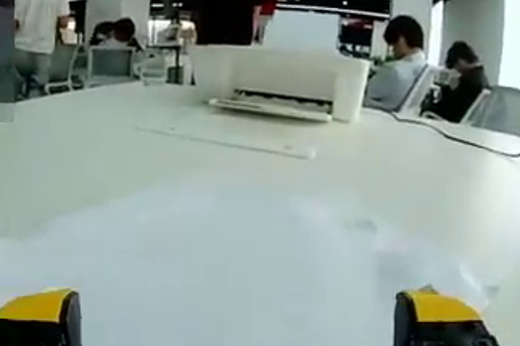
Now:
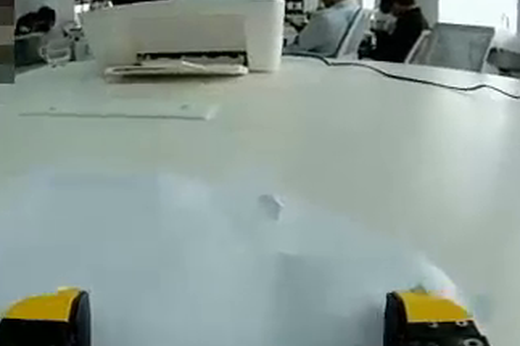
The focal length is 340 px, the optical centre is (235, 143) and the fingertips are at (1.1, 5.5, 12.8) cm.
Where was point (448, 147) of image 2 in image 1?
[489, 207]
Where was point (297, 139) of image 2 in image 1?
[378, 183]
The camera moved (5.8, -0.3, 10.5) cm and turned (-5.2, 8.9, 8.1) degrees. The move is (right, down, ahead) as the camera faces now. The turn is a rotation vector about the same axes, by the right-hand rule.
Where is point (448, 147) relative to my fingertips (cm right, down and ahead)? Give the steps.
Same point in image 1: (489, 207)
Lens distortion: too large to triangulate
Estimated depth ≈ 27.4 cm
Right of the camera ≈ 19.9 cm
Down from the camera ≈ 0.3 cm
Offset = (right, down, depth) - fingertips = (19.9, 0.3, 27.4) - (1.1, 5.5, 12.8) = (18.8, -5.2, 14.6) cm
Between the fingers? no
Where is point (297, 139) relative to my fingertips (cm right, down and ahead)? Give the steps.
Same point in image 1: (378, 183)
Lens distortion: too large to triangulate
Estimated depth ≈ 30.3 cm
Right of the camera = (x - centre x) × depth / focal length = (297 - 235) × 30.3 / 340 = 5.5 cm
Down from the camera = (y - centre y) × depth / focal length = (139 - 143) × 30.3 / 340 = -0.4 cm
Offset = (right, down, depth) - fingertips = (5.5, -0.4, 30.3) - (1.1, 5.5, 12.8) = (4.4, -5.9, 17.5) cm
Between the fingers? no
